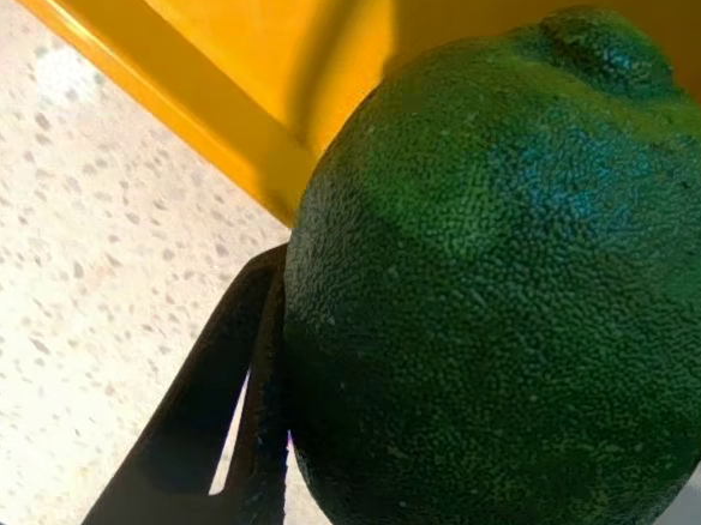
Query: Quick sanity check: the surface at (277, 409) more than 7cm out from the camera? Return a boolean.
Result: true
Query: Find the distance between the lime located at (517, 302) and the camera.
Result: 7.8cm
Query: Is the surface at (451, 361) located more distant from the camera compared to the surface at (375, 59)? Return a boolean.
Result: false
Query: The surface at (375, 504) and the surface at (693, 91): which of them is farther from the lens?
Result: the surface at (693, 91)
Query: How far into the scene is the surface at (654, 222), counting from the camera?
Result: 7.8cm
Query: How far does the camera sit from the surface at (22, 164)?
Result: 18.8cm
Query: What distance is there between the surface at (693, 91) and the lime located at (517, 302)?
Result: 10.0cm
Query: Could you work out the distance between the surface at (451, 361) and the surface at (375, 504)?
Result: 2.4cm
